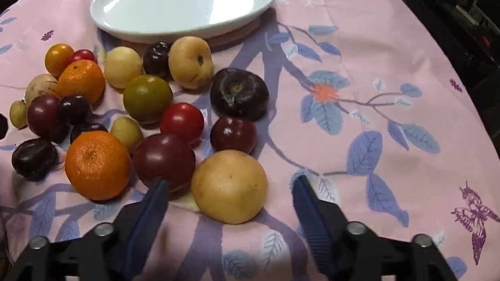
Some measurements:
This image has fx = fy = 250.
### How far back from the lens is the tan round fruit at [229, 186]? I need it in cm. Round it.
13cm.

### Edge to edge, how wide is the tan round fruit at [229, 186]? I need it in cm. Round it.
4cm.

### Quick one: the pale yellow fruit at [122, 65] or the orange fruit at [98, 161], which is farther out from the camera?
The pale yellow fruit.

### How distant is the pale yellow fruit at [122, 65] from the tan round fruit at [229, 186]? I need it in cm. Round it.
14cm.

